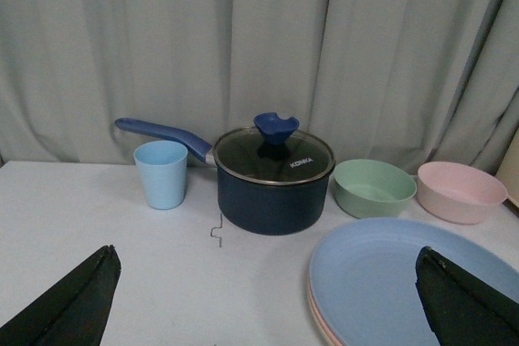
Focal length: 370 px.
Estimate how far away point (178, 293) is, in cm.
41.1
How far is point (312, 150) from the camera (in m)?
0.512
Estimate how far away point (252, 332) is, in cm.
36.8
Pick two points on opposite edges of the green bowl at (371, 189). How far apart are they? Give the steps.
Physical span ≈ 11.6 cm
Opposite edges: (333, 188), (416, 188)
Apparent span = 416 - 333 = 83 px
